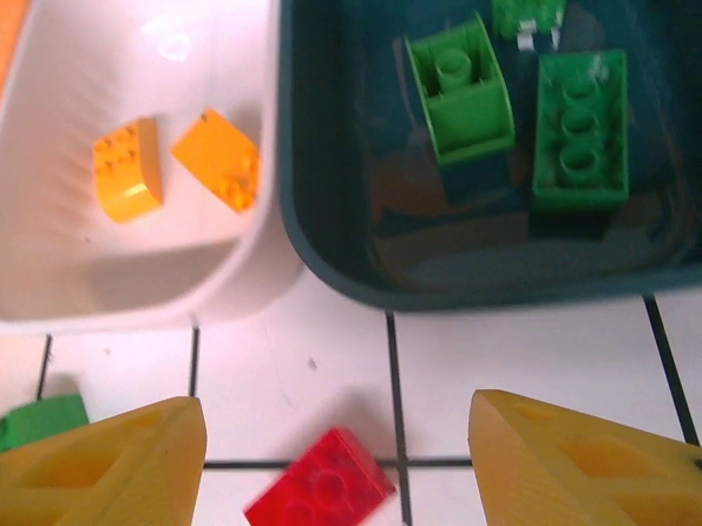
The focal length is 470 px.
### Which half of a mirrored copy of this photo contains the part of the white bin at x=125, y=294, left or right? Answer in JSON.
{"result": "right"}

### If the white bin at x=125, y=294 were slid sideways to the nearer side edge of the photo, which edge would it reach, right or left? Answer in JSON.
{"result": "left"}

